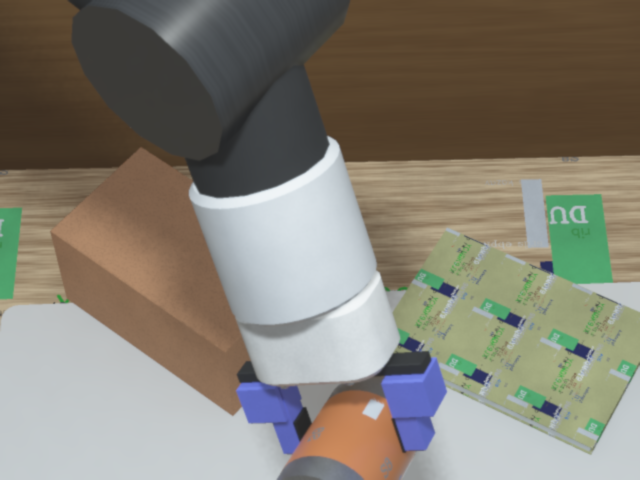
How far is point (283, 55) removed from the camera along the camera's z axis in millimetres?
739

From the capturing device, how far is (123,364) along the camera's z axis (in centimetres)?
127.2

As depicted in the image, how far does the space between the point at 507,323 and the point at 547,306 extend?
0.033 meters

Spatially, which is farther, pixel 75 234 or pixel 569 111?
pixel 569 111

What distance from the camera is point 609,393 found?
1.239m

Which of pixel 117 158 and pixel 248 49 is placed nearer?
pixel 248 49

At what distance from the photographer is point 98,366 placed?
1.272m

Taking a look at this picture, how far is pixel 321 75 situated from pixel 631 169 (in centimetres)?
32.8

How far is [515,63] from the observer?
1563mm

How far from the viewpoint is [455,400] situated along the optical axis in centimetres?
125.0

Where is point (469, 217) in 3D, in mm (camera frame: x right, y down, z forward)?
(114, -17, 1344)

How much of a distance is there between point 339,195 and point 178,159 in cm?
90.6

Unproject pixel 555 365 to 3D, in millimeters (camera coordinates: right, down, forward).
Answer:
(167, 89, 1253)

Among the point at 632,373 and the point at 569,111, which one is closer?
the point at 632,373

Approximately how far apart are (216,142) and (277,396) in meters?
0.158

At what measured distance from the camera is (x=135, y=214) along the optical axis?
1241mm

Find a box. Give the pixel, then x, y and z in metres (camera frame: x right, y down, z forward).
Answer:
(153,276), at (-0.114, 0.025, 1.210)

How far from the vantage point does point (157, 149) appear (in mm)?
1655
